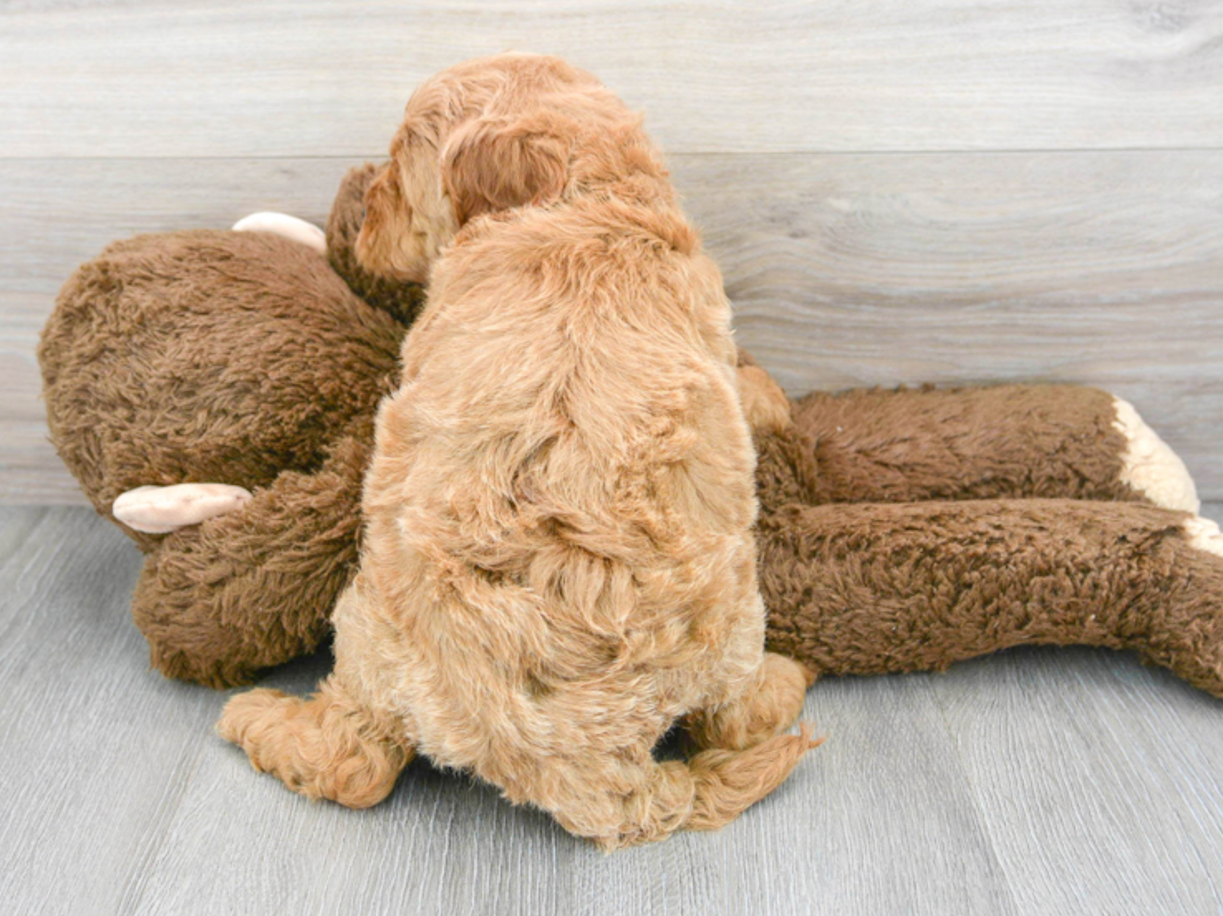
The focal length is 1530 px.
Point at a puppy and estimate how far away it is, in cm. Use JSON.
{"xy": [546, 486], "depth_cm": 49.0}
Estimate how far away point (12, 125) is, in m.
0.659
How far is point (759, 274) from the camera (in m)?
0.677
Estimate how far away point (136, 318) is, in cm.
59.4
